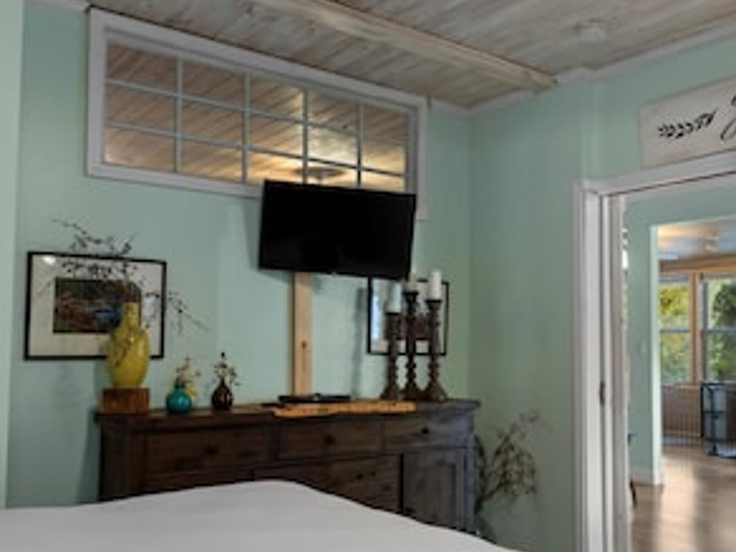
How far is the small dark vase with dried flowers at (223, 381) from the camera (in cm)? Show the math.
Endpoints: (222, 351), (220, 411)
Physical size ~ 25.8 cm
Size in pixels = sqrt((222 - 220)**2 + (411 - 351)**2) = 60 px
Focal length ~ 720 px
Distance = focal length * physical size / size in pixels = 720 * 25.8 / 60 = 309.6 cm
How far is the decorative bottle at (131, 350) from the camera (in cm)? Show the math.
Endpoints: (129, 301), (128, 389)
Physical size ~ 34.1 cm
Size in pixels = sqrt((129 - 128)**2 + (389 - 301)**2) = 88 px
Distance = focal length * physical size / size in pixels = 720 * 34.1 / 88 = 279.0 cm
